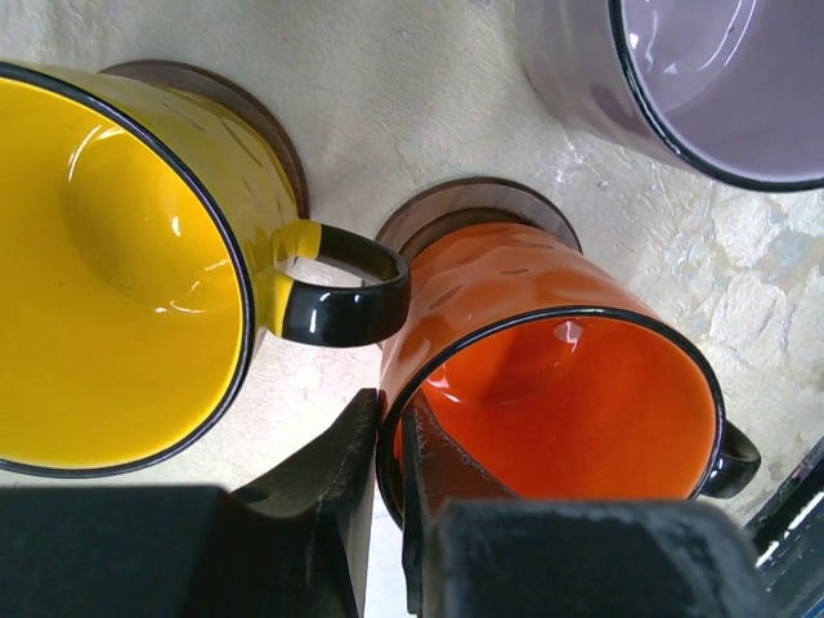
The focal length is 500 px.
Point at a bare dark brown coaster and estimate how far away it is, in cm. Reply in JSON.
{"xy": [456, 205], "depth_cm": 18.6}
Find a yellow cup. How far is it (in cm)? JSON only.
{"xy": [156, 232], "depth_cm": 17.7}
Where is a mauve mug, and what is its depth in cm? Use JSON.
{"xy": [708, 86], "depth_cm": 16.8}
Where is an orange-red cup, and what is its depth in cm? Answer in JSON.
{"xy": [564, 389], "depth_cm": 19.3}
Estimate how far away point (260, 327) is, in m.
0.110
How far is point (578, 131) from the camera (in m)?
0.183
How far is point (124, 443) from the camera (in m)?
0.120
